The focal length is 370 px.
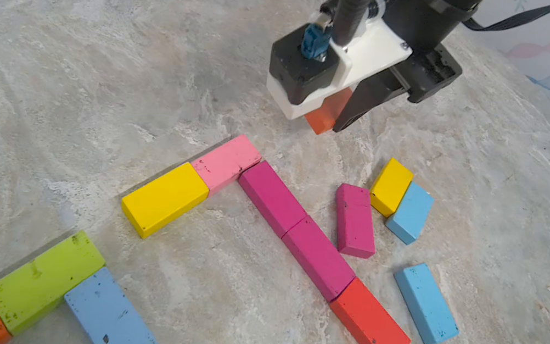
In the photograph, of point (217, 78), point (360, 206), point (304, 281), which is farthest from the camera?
point (217, 78)

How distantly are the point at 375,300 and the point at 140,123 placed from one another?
0.242 meters

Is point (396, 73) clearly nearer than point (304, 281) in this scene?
Yes

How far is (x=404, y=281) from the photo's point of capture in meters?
0.327

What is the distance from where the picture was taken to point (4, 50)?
12.35 inches

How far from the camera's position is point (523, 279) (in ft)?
1.272

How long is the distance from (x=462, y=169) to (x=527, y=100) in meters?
0.231

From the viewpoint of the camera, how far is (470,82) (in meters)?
0.541

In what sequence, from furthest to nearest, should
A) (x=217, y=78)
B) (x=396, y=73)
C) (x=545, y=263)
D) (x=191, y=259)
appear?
1. (x=545, y=263)
2. (x=217, y=78)
3. (x=191, y=259)
4. (x=396, y=73)

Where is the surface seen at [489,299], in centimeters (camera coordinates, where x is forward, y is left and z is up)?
(36.2, -20.3, -11.2)

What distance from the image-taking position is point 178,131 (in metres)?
0.334

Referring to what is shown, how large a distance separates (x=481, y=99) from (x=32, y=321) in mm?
563

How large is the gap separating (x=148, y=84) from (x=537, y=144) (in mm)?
515

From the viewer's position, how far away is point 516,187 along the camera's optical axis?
456 millimetres

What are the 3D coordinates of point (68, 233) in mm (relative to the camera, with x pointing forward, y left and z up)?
(262, 147, -41)

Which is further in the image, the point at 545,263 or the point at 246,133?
the point at 545,263

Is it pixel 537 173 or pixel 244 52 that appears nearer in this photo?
pixel 244 52

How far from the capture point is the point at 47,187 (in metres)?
0.271

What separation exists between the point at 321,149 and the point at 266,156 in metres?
0.063

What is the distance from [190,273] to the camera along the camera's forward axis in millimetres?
277

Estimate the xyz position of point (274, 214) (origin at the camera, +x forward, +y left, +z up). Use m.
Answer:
(0.309, 0.001, -0.032)

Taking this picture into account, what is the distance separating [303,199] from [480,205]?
0.717ft

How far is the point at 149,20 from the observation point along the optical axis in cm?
38.8
